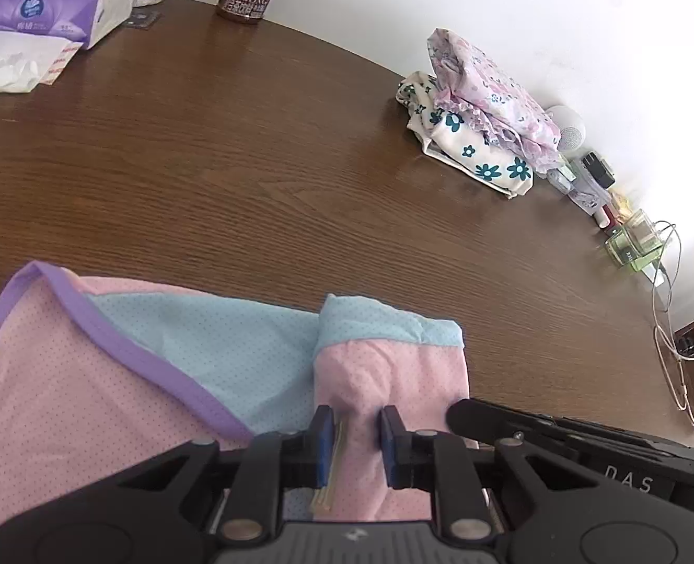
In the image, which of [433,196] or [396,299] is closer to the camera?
[396,299]

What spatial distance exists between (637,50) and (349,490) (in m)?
0.773

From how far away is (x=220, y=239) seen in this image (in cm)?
21.3

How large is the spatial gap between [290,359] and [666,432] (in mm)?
604

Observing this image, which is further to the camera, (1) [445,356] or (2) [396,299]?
(2) [396,299]

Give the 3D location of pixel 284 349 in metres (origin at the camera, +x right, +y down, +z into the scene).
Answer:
(-0.031, 0.033, 0.189)

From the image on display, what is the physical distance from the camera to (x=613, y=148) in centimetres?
63.4

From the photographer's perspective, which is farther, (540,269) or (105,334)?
(540,269)

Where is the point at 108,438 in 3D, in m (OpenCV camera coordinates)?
(-0.098, 0.061, 0.127)

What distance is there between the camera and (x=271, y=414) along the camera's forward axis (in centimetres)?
16.3

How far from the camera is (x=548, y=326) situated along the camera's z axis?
13.60 inches

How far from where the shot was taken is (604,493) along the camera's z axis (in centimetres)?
5.4

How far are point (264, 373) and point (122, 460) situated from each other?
0.078 meters

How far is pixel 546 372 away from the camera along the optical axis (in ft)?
0.998

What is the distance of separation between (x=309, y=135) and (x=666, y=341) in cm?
81.2

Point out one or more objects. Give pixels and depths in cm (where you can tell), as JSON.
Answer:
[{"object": "brown table", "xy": [253, 165], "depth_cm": 25.9}, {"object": "cable", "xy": [655, 304]}, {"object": "pink garment", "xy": [96, 395], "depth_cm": 13.4}]

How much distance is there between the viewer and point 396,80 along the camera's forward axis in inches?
19.89

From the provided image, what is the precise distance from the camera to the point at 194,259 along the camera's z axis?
0.197 m
